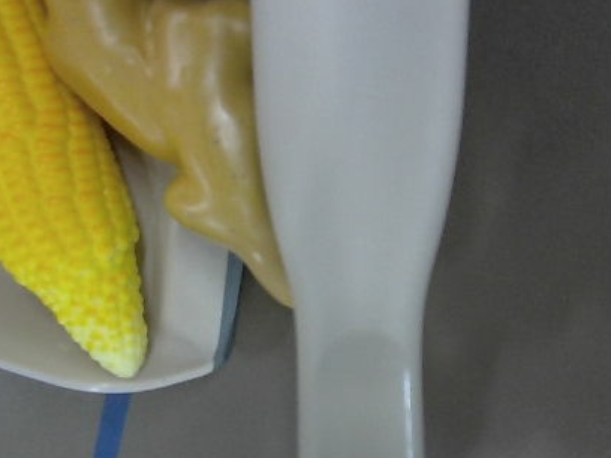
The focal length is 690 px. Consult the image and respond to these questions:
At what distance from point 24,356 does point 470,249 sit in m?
0.136

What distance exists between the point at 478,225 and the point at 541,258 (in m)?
0.017

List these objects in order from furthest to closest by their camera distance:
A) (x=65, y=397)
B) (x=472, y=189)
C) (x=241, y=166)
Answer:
(x=65, y=397)
(x=472, y=189)
(x=241, y=166)

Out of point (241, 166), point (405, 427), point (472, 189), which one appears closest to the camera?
point (405, 427)

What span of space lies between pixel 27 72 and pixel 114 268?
2.19 inches

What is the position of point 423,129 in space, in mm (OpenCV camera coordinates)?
(19, -16, 113)

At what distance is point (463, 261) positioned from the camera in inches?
6.96

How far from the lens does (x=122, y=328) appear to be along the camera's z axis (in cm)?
19.6

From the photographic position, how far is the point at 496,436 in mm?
180

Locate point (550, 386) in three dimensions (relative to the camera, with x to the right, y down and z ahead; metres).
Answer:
(0.061, 0.039, 0.172)

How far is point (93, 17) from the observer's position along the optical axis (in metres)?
0.162

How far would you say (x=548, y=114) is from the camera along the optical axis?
0.163 m

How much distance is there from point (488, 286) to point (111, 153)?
0.108 m

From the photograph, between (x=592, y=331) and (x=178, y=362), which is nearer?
(x=592, y=331)

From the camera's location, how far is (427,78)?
4.41 inches

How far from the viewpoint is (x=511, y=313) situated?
17.4cm

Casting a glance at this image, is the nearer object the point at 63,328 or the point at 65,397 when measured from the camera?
the point at 63,328

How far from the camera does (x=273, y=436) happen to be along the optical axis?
0.212m

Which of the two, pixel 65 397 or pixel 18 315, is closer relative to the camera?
pixel 18 315

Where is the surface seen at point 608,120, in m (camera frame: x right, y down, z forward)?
(0.068, -0.024, 0.157)

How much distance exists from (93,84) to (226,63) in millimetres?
37

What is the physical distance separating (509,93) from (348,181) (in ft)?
0.234

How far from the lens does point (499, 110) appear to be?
0.549 ft
